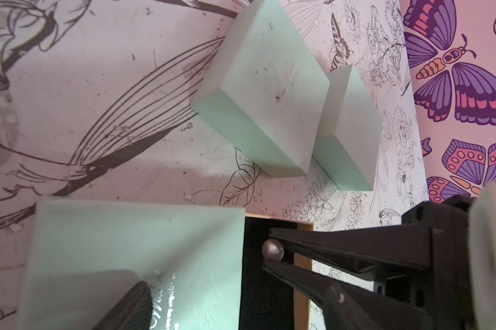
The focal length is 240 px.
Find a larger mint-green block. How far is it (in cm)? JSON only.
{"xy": [261, 94], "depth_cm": 15.0}
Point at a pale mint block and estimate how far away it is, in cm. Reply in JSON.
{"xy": [350, 125], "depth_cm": 23.1}
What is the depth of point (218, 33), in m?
0.177
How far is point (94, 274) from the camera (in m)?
0.085
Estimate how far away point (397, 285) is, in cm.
14.3
